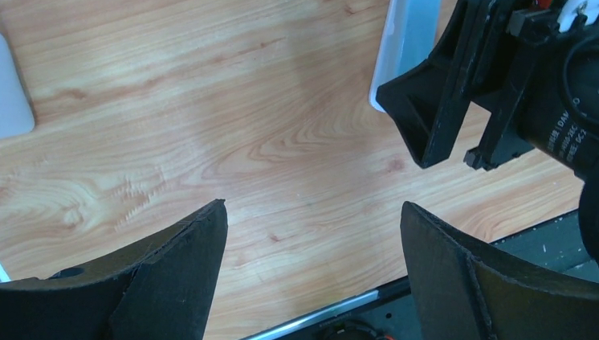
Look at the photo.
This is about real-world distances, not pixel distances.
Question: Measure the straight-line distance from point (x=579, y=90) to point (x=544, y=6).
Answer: 4.0 cm.

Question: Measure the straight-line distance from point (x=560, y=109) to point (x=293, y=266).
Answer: 24.8 cm.

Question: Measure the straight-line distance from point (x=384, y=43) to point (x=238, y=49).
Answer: 11.8 cm.

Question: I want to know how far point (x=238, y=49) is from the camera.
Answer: 28.1 cm.

